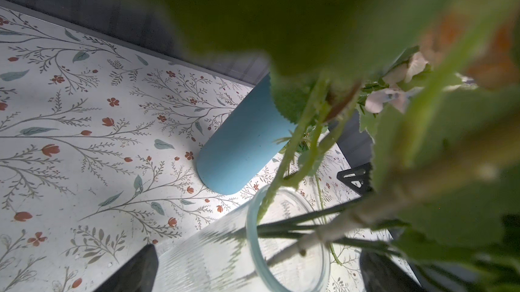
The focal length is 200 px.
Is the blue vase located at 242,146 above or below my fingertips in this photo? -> above
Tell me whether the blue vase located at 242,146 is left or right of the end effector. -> left
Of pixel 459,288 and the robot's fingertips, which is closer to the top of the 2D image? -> the robot's fingertips
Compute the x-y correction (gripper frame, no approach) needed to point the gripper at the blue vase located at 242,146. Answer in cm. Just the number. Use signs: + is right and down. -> [-1.8, 4.6]
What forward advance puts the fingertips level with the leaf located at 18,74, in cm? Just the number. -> 21.7
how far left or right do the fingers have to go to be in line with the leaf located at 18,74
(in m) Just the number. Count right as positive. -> -0.311
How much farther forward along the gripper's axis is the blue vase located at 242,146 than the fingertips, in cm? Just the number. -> 18.2
